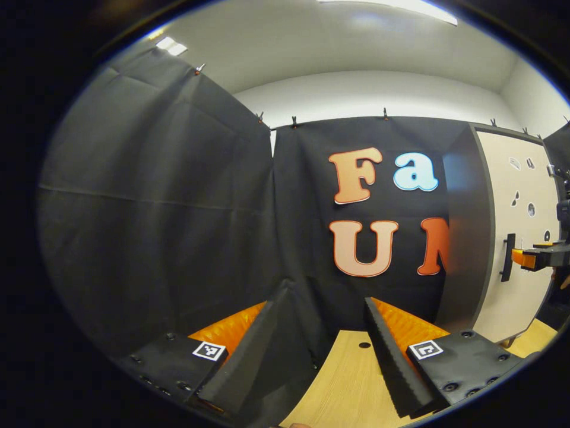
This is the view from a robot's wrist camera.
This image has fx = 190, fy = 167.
ok so point x=260, y=298 and point x=364, y=89, which one is further away from the camera in this shot
Return JSON. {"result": "point x=364, y=89"}
ok so point x=477, y=267 and point x=303, y=241, which one is further away from the camera in this shot
Return JSON. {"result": "point x=303, y=241"}
ok so point x=439, y=128 and point x=282, y=120, which one is further away from the camera in this shot
Return JSON. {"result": "point x=282, y=120"}
